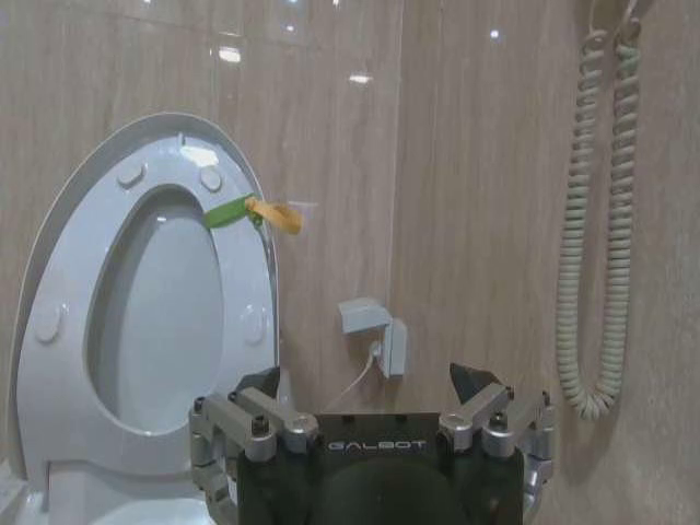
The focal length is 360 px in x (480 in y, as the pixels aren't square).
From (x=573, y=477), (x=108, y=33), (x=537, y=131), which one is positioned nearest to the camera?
(x=573, y=477)

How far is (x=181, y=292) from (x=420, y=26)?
26.87 inches

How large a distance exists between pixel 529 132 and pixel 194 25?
801 millimetres

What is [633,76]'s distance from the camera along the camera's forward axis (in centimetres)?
29.6

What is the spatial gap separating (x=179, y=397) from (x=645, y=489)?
62.7 centimetres

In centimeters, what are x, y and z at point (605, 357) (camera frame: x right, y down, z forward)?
(22.0, 6.0, 30.2)

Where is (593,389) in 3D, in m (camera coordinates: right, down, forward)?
(0.223, 0.086, 0.322)

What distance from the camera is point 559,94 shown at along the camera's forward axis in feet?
1.302

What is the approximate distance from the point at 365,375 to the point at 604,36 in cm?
78.2

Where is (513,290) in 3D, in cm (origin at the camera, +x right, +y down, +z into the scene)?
(21.4, 2.4, 46.6)

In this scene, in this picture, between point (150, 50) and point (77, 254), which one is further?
point (150, 50)

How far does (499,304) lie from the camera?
1.621 ft

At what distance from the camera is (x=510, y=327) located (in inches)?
18.44

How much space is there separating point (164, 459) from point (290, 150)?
605 millimetres

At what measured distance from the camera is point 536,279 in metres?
0.424

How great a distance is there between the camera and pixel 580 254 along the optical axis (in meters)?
0.301

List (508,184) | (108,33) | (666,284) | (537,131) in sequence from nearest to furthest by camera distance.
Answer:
(666,284), (537,131), (508,184), (108,33)

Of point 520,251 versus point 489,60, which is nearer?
point 520,251

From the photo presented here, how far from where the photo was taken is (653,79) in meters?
0.292

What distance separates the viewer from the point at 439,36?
72.2cm

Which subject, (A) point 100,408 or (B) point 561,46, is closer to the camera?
(B) point 561,46

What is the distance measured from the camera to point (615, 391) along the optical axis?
295mm

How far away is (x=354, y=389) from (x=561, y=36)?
75.2cm
